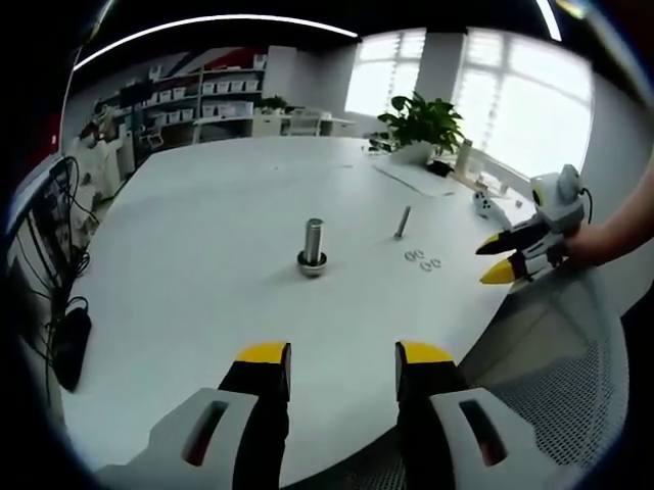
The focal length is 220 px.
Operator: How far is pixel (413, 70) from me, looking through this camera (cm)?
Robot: 220.6
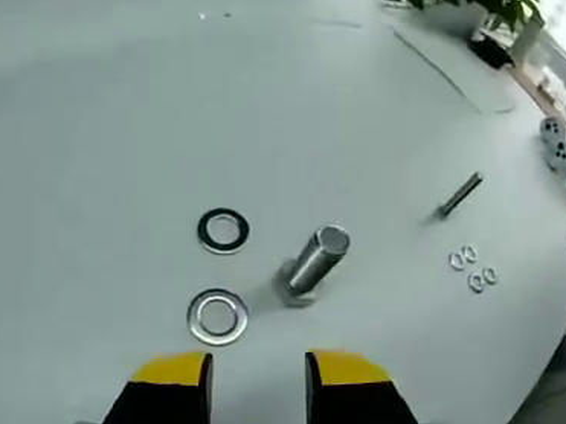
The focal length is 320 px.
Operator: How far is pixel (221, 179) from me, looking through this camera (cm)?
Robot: 25.0
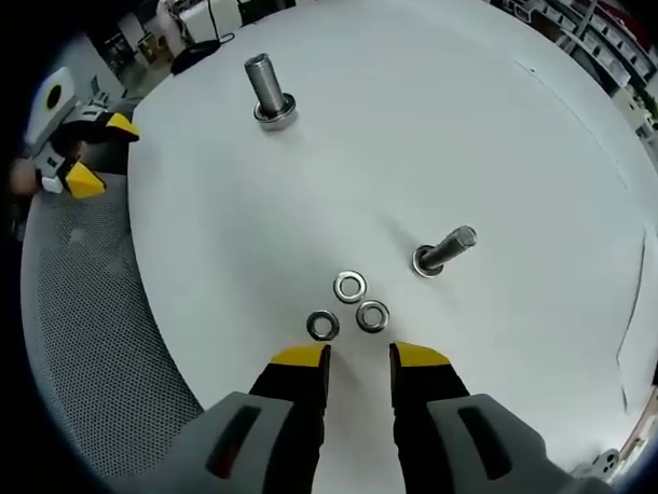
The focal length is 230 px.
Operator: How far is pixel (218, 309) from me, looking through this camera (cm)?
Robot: 14.4
